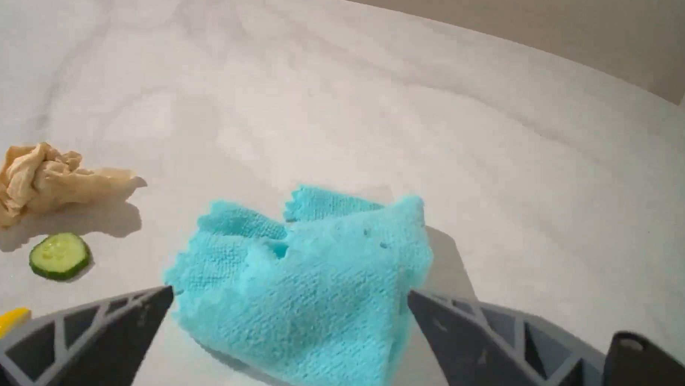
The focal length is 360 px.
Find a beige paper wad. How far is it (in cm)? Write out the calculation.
Position in the image: (40, 183)
Endpoints: (33, 145), (52, 212)
Size in the image = √((52 − 33)² + (212 − 145)²) = 70 px
Physical size ≈ 3.9 cm
Distance from the camera = focal length × physical size / size in the image = 360 × 3.9 / 70 = 20.1 cm
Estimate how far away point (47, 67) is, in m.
0.335
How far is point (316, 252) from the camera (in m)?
0.155
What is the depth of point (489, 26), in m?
0.742
